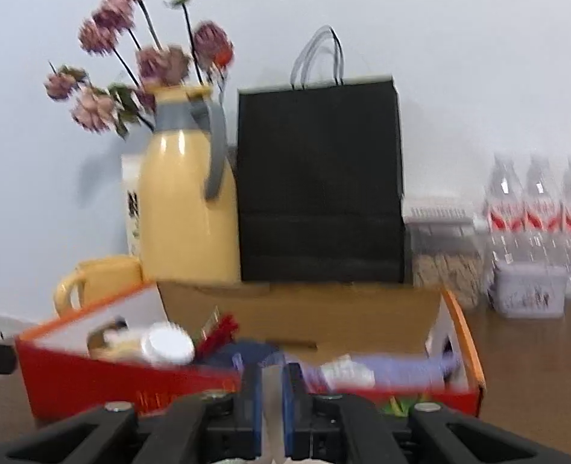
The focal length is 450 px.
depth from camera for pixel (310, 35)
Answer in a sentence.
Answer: The camera is 743 mm from pixel (310, 35).
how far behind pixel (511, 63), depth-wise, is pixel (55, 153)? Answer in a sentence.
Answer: My estimate is 320 mm.
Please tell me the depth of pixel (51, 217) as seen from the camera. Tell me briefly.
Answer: Estimated at 984 mm.
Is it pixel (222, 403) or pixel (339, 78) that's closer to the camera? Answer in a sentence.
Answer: Pixel (222, 403) is in front.
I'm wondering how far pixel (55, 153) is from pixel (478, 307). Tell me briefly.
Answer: Approximately 947 mm.
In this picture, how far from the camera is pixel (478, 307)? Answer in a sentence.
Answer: I'd estimate 588 mm.
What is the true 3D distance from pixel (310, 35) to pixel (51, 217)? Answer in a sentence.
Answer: My estimate is 725 mm.
